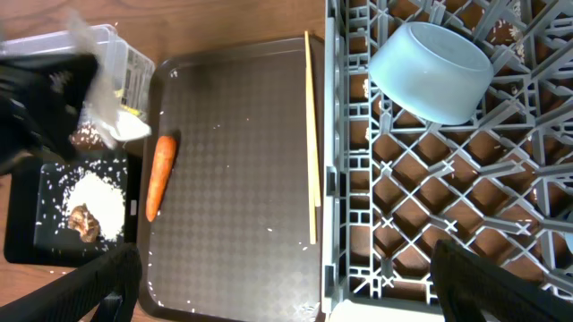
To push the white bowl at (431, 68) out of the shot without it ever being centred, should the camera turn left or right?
left
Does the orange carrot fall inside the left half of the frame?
yes
